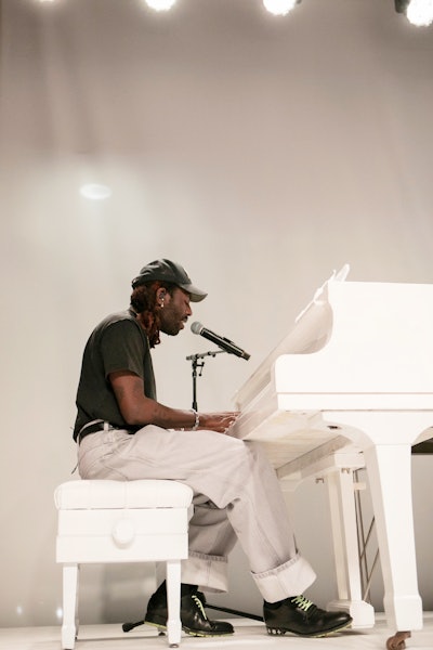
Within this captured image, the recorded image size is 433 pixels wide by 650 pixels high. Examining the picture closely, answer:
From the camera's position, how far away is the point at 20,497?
3.70 metres

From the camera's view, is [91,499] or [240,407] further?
[240,407]

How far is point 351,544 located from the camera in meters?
2.64

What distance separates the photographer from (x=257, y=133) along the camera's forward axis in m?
4.46

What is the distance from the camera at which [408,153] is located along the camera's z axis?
4566 mm

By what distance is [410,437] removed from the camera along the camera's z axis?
2.00m

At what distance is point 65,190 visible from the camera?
165 inches

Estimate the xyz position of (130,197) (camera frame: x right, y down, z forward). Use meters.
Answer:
(-0.48, -0.72, 4.22)

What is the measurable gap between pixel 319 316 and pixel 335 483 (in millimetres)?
997

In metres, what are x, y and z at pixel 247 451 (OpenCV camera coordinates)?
(0.10, 0.40, 2.36)

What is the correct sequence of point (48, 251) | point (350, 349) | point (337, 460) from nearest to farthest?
1. point (350, 349)
2. point (337, 460)
3. point (48, 251)

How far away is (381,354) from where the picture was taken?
6.62 ft

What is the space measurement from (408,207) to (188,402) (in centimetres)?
178

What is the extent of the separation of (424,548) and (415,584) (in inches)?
81.8

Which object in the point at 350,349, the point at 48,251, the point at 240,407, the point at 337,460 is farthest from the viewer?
the point at 48,251

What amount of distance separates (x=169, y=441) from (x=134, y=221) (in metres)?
2.07

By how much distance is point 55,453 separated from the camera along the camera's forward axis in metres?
3.78

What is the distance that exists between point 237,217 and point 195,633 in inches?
96.6

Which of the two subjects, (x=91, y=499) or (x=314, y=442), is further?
(x=314, y=442)

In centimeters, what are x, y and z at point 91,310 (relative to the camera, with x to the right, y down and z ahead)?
(-66, -8, 398)

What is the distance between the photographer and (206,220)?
13.9 ft

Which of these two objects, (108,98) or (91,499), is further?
(108,98)

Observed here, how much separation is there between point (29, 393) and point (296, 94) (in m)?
2.39
